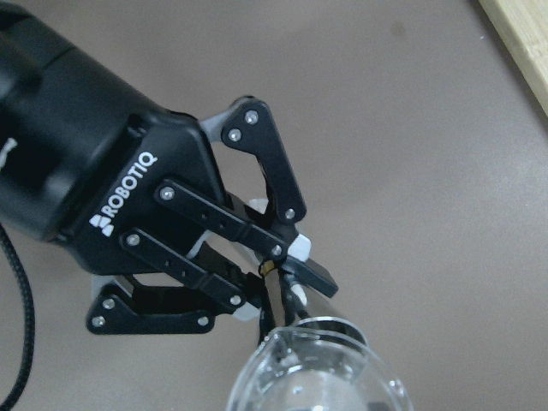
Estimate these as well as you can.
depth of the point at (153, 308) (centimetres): 18.2
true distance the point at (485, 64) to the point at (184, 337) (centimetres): 33.7
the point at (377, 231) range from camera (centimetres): 32.8
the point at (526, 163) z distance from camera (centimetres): 32.4
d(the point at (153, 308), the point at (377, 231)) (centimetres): 20.4
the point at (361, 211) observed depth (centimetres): 32.8
